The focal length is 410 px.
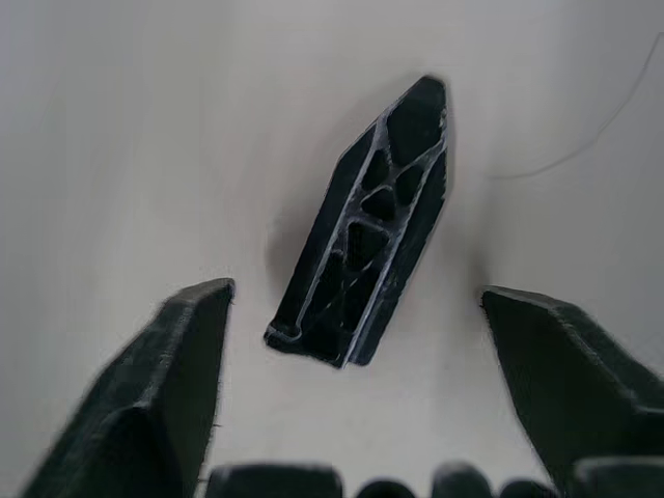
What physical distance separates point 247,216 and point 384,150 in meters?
0.04

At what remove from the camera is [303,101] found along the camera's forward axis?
0.355ft

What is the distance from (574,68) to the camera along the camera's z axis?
9.4cm

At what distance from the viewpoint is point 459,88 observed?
0.10m

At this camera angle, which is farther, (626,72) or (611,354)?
(626,72)

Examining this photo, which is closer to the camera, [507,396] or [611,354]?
[611,354]

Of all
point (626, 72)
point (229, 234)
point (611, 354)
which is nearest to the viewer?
point (611, 354)

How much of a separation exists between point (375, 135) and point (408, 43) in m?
0.03

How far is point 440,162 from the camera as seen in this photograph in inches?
3.79

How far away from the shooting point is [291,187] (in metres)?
0.11

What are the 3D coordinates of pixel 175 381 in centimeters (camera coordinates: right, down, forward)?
(-2.6, 2.1, 6.5)

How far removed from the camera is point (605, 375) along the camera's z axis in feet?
0.21

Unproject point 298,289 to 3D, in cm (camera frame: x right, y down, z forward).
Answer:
(-1.0, 1.0, 9.8)

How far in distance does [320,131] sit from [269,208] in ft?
0.08

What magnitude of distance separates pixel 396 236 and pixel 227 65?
68mm

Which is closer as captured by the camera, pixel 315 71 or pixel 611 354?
pixel 611 354

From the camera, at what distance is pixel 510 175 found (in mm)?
98

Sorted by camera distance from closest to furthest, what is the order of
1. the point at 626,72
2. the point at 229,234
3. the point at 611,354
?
the point at 611,354 < the point at 626,72 < the point at 229,234

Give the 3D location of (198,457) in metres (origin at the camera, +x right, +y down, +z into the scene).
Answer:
(-0.025, 0.038, 0.072)

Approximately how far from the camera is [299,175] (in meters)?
0.11

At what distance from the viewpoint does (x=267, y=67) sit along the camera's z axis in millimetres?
110

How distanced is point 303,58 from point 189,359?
8.1 centimetres

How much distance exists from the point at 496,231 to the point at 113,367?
0.09 m
